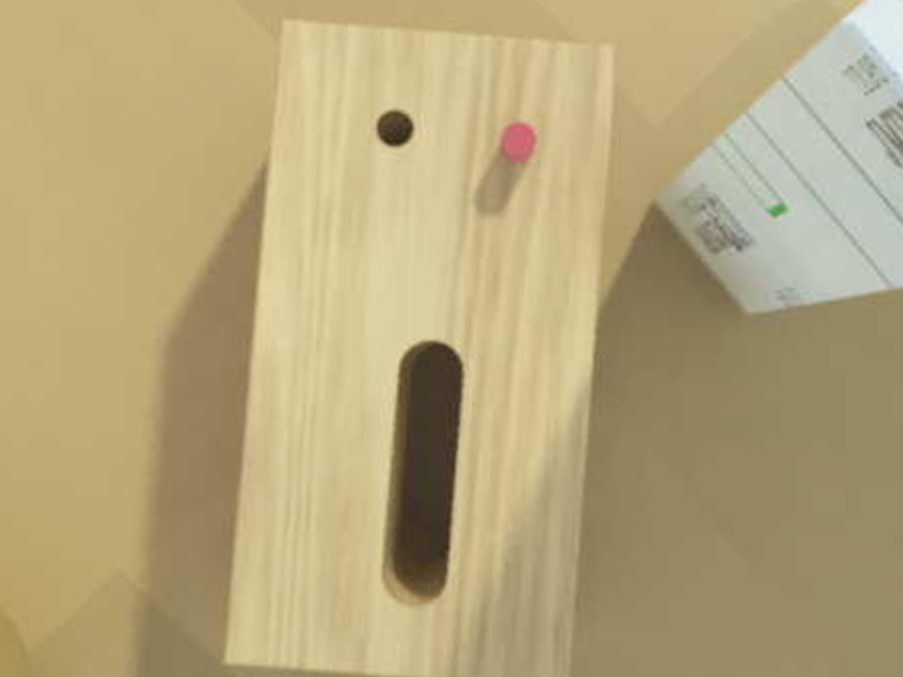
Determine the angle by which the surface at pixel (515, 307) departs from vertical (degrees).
90 degrees
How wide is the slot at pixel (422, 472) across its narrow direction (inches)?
0.4 inches
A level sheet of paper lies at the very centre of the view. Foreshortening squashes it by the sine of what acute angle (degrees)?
89 degrees
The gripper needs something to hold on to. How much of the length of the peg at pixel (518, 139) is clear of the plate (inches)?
0.4 inches
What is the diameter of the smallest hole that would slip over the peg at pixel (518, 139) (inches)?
0.2 inches
